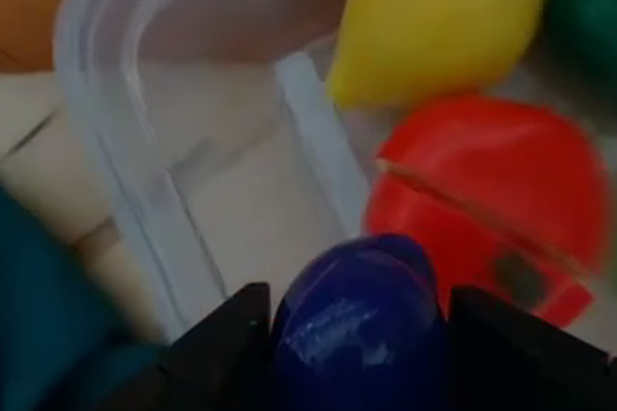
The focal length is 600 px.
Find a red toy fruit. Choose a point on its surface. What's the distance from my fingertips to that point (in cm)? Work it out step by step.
Where the fingertips would meet: at (363, 318), depth ≈ 11.0 cm
Red toy fruit: at (491, 187), depth ≈ 12.1 cm
Ahead = object depth - fingertip depth = 12.1 - 11.0 = 1.1 cm
Right of the fingertips ≈ 2.7 cm
Down from the fingertips ≈ -2.4 cm
Total distance = √(ahead² + right² + down²) = √(1.1² + 2.7² + (-2.4)²) = 3.8 cm
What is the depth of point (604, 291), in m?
0.177
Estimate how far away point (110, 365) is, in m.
0.190
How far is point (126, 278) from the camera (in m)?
0.204
